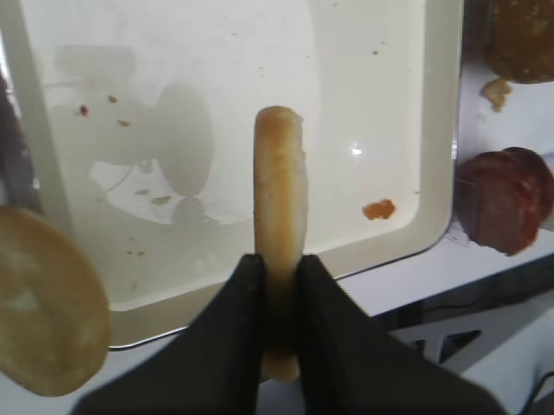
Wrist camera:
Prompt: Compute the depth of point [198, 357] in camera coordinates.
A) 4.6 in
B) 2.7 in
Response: B) 2.7 in

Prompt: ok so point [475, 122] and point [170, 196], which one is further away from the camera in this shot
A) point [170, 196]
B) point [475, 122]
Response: B) point [475, 122]

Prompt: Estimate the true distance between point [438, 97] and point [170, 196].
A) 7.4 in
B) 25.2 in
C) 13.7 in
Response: A) 7.4 in

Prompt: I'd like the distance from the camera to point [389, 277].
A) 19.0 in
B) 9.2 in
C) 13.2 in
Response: C) 13.2 in

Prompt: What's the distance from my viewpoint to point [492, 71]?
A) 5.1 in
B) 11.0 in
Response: B) 11.0 in

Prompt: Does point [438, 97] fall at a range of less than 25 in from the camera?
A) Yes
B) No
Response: A) Yes

